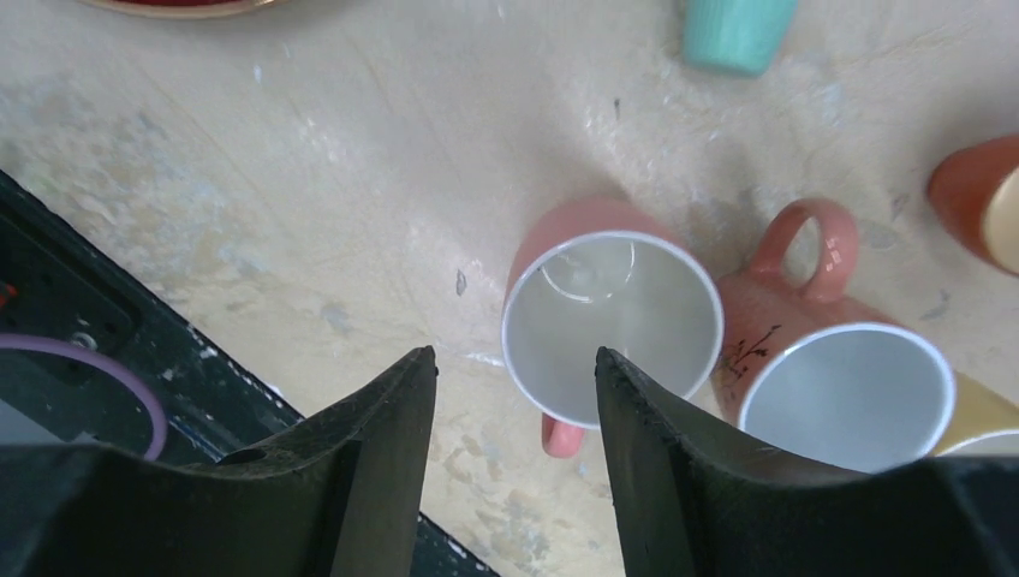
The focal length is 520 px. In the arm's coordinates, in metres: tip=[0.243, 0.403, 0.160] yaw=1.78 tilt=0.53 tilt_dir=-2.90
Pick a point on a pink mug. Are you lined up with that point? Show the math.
Pink mug: pixel (611, 315)
Going straight down, the gripper lands at: (516, 330)
Gap right in the picture: about 0.052 m
Gap up in the picture: about -0.027 m (measured parallel to the ground, though from here the point appears above the landing spot)
Picture right, in the arm's axes = (cos(yaw), sin(yaw)) = (cos(1.78), sin(1.78)) = (-0.208, 0.978)
Picture up, in the arm's axes = (-sin(yaw), cos(yaw)) = (-0.978, -0.208)
Move = gap right * picture right + gap up * picture up = 0.052 * (-0.208, 0.978) + (-0.027) * (-0.978, -0.208) = (0.016, 0.056) m
Target = tip + move = (0.243, 0.403) + (0.016, 0.056) = (0.259, 0.459) m
Length of the move = sqrt(0.016^2 + 0.056^2) = 0.058 m
Lined up (within 0.02 m)? 0.058 >= 0.02, so no
